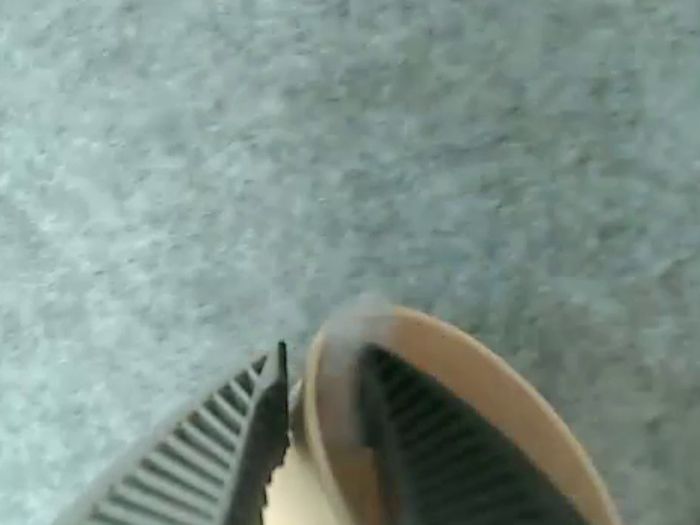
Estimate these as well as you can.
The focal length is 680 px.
**Point (557, 198) is how far from the camera? Answer in a sentence.**
The camera's distance to point (557, 198) comes out to 6.8 inches.

**distance from camera to point (303, 170)? Answer in a sentence.**
The distance from the camera to point (303, 170) is 7.0 inches.

**Please report the distance between the lens and point (401, 239). Answer in a sentence.**
Seen from the camera, point (401, 239) lies at a depth of 7.0 inches.

**If I drew a straight line from point (557, 198) to point (401, 239), how long would it be? Answer in a sentence.**
Taking depth into account, point (557, 198) and point (401, 239) are 1.6 inches apart.

**Is distance camera to point (499, 342) smaller than 3.7 inches? Write 1 for yes and 0 for no.**
0

**Compute the depth of point (254, 268) in camera coordinates. Answer in a sentence.**
In camera coordinates, point (254, 268) has a depth of 7.2 inches.

